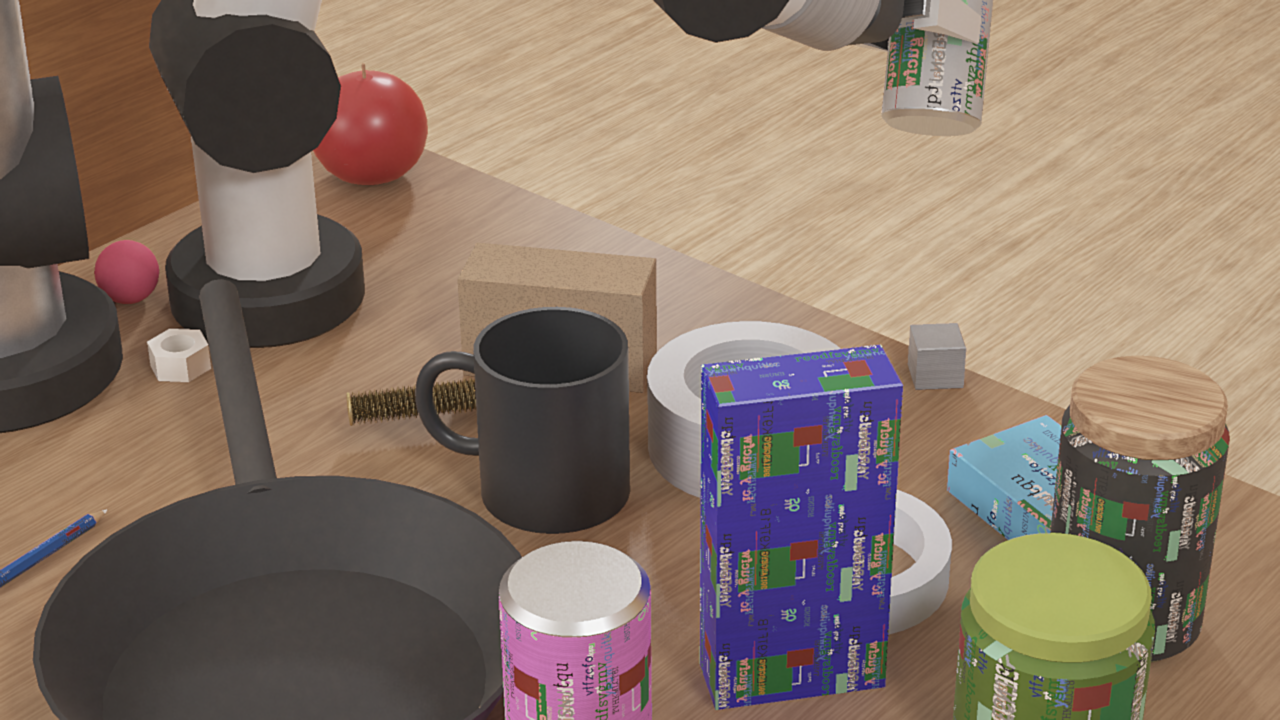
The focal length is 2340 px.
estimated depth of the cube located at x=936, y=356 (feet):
4.5
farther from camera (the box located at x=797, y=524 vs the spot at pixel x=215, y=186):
spot at pixel x=215, y=186
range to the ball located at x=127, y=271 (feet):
4.7
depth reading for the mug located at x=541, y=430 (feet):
4.0
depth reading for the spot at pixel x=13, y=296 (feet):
4.4
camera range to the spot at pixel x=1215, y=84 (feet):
11.2
